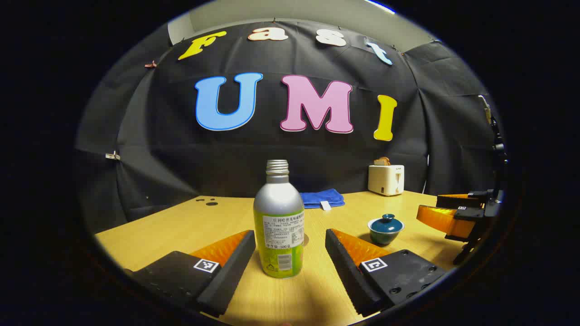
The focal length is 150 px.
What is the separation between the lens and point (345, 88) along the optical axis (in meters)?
0.598

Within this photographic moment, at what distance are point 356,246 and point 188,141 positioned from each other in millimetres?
741

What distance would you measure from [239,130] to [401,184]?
0.790 m

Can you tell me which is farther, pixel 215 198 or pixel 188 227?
pixel 215 198

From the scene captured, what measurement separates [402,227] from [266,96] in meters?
0.689

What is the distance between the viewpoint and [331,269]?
16.7 cm

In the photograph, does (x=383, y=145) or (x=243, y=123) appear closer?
(x=243, y=123)

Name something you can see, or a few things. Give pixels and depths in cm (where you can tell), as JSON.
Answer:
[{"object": "white toaster", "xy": [385, 179], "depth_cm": 57.6}, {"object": "wooden table", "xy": [149, 227]}, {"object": "folded blue cloth", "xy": [321, 198], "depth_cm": 57.1}, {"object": "teacup", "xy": [385, 229], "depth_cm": 19.9}, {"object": "water bottle", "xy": [278, 221]}]

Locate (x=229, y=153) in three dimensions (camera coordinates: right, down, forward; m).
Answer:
(-0.276, -0.059, 0.588)

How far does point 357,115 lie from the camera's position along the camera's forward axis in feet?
2.063

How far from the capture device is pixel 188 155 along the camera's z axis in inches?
22.03

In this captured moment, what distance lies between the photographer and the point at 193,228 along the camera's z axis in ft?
0.946

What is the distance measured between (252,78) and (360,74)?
1.914 feet

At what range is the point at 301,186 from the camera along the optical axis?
0.650 metres

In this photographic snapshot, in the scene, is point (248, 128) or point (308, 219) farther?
point (248, 128)

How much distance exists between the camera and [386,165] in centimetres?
59.6

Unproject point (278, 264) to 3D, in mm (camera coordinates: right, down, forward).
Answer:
(-18, 140, 144)

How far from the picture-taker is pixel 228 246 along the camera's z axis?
102 millimetres
